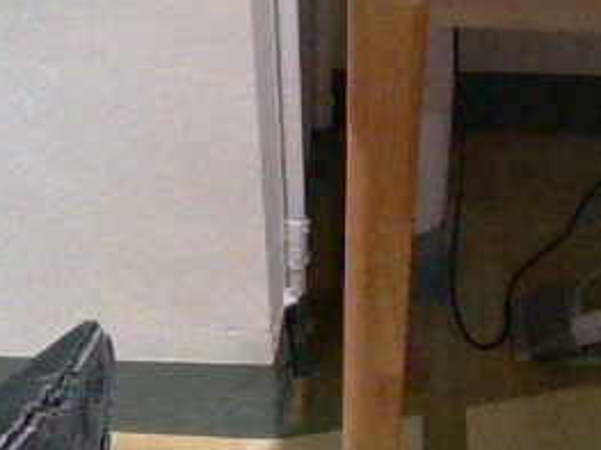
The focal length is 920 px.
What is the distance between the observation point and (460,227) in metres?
1.39

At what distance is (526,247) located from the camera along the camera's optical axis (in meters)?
1.33

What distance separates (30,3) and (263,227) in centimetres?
28.9

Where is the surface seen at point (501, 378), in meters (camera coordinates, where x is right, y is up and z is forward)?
(0.248, -0.188, 1.115)

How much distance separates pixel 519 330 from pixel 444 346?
0.10 metres

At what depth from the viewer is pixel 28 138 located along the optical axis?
33.25 inches

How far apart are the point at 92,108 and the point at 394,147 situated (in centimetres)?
41.7

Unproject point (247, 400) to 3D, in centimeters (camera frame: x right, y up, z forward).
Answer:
(-5.5, -19.2, 102.6)

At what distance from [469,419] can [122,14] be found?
23.81 inches

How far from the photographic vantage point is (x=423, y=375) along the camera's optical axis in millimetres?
1127

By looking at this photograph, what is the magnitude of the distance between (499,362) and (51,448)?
3.595 feet

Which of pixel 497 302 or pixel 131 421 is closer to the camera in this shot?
pixel 131 421

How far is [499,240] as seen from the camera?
53.29 inches

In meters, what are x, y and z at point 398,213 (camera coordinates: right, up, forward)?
(0.055, 0.007, 0.507)

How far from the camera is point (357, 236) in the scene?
0.52 metres

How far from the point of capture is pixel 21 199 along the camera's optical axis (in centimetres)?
88.7

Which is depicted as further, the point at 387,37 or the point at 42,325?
the point at 42,325

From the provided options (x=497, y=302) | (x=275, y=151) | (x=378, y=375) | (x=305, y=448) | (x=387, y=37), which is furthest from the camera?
(x=497, y=302)

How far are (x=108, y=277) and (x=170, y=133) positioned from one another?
0.18 m

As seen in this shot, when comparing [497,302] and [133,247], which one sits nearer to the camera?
[133,247]

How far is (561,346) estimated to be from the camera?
113.9 centimetres

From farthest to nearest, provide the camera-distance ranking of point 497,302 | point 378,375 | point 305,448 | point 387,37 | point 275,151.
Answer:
1. point 497,302
2. point 305,448
3. point 275,151
4. point 378,375
5. point 387,37

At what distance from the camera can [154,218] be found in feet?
2.92
